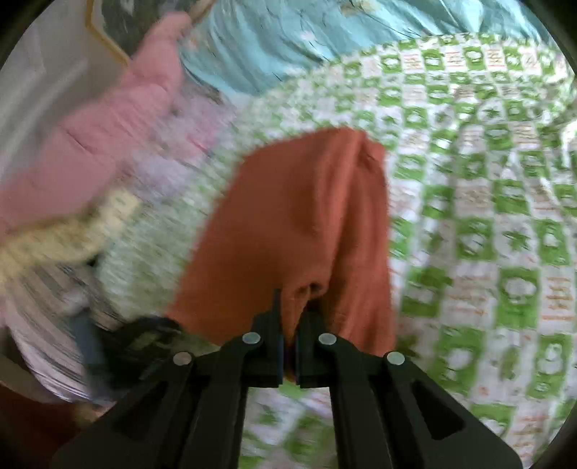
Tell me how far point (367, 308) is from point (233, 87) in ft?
2.277

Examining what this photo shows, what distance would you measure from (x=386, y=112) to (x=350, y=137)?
0.125m

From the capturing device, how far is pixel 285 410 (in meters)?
0.144

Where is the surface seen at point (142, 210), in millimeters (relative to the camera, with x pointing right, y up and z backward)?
(-464, 90, -605)

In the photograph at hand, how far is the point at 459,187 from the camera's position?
165 mm

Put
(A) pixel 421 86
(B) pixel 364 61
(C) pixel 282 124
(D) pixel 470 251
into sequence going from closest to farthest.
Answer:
(D) pixel 470 251 < (A) pixel 421 86 < (B) pixel 364 61 < (C) pixel 282 124

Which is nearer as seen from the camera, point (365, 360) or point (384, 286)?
point (365, 360)

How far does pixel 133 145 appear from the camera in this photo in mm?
519

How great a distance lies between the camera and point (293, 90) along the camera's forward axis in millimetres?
426

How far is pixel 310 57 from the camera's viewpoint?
383 mm

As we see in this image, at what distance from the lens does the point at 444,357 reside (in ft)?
0.326

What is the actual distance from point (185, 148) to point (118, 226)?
1.051 ft

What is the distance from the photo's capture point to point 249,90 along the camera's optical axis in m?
0.542

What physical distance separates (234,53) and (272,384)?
0.659 meters

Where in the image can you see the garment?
(289, 217)

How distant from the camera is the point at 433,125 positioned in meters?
0.217

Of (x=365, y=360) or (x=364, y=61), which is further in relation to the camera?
(x=364, y=61)

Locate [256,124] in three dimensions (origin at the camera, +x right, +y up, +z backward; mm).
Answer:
(-71, 273, -481)
